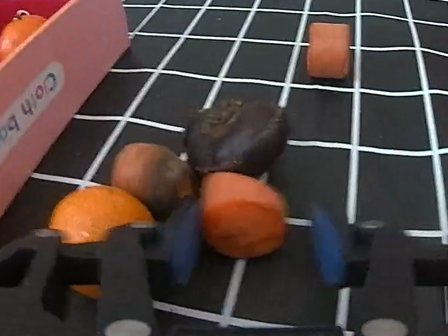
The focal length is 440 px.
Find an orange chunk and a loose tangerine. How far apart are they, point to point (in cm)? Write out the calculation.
Orange chunk: at (243, 222), depth: about 14.3 cm
Loose tangerine: at (95, 214), depth: about 12.2 cm
Gap across the image: about 4.5 cm
Depth gap = 14.3 - 12.2 = 2.1 cm
Straight-line distance = sqrt(gap across the image^2 + depth gap^2) = sqrt(4.5^2 + 2.1^2) = 5.0 cm
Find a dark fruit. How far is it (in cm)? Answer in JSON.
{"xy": [234, 137], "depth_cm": 16.9}
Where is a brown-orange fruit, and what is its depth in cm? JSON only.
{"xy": [152, 176], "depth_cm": 15.3}
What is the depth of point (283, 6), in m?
0.33
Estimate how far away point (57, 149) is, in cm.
20.6
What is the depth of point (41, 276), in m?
0.07
